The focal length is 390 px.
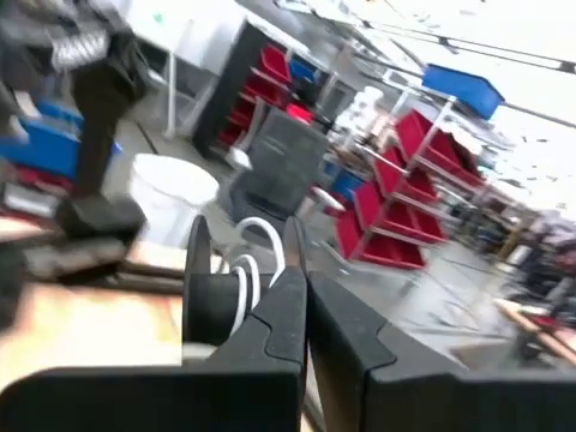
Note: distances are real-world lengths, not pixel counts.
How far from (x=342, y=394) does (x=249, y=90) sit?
4.646 meters

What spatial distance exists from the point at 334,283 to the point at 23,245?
0.141 metres

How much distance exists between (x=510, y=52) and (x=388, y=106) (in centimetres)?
168.7

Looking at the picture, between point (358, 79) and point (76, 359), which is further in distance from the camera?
point (358, 79)

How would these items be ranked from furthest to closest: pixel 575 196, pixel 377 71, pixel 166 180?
pixel 377 71 > pixel 575 196 > pixel 166 180

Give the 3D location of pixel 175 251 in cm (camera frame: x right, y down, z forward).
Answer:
(-26.9, 8.5, 92.0)

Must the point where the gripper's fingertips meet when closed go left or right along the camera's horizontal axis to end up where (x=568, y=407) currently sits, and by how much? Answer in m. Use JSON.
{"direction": "right", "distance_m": 0.021}

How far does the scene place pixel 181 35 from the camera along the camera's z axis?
4.417 meters

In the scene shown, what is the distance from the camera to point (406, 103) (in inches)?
135.46

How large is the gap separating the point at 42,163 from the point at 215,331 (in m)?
2.052

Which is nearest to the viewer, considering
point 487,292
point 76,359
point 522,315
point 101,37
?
point 101,37

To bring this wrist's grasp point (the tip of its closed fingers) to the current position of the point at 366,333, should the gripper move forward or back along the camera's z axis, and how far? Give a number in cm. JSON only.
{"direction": "back", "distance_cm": 4.0}

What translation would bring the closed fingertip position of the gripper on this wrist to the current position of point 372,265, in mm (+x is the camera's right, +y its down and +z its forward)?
(739, 422, 3373)

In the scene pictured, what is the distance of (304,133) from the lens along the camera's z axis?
2.583m

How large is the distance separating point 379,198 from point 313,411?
2.717 m

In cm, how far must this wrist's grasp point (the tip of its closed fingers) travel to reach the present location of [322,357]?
2.8

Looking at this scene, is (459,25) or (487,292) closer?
(459,25)

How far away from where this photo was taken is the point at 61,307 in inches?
23.40

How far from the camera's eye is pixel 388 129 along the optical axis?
346.7 centimetres

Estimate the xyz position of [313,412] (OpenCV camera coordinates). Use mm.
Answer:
(44, 339, 672)

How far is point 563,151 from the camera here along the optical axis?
4316 millimetres

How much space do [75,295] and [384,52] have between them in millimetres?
5446

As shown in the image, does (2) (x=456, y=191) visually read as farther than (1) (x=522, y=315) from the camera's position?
Yes

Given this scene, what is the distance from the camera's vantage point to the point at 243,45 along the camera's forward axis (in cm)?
432.5

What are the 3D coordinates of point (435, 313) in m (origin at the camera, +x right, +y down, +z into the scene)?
(1.473, 0.983, 3.969)

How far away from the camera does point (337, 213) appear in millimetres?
3617

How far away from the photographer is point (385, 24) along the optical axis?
5.068 m
